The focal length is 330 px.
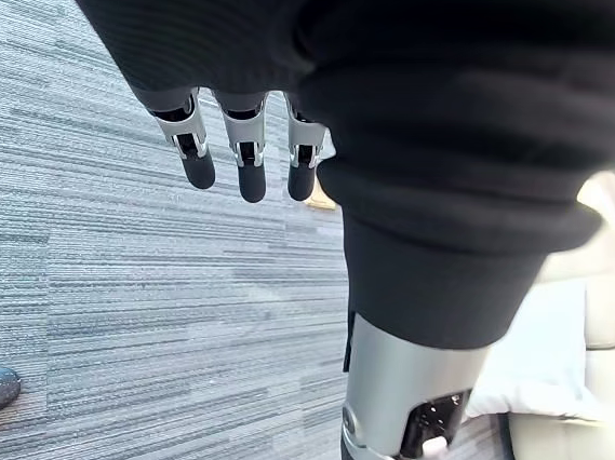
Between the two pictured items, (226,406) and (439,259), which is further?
(226,406)

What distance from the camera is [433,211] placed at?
0.056m

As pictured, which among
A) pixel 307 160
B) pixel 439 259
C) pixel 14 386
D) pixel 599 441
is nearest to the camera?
pixel 439 259

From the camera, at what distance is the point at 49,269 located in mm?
537

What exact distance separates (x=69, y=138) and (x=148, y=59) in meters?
0.645

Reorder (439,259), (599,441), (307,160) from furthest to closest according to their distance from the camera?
(599,441), (307,160), (439,259)

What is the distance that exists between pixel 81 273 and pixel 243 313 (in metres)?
0.295

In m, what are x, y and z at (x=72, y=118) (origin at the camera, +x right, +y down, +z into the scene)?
(-0.416, -0.198, 0.597)

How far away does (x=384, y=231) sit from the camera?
63 mm

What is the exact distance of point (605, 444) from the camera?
1.069 meters

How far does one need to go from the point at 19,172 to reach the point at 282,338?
561 millimetres

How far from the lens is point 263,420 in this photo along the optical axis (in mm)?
672

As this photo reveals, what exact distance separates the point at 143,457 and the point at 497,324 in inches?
27.16

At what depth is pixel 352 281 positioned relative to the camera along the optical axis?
7.5 centimetres

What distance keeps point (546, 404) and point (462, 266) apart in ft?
4.708

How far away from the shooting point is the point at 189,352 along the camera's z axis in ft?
2.029

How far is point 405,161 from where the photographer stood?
0.057 meters

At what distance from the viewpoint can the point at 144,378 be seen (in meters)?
0.574

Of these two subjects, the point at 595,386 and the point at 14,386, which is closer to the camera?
the point at 14,386

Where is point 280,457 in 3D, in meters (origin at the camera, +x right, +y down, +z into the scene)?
(-0.057, 0.481, 0.679)

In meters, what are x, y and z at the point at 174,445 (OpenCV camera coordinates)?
(-0.237, 0.386, 0.580)

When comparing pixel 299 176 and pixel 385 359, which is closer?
pixel 385 359

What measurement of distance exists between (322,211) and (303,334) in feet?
1.038
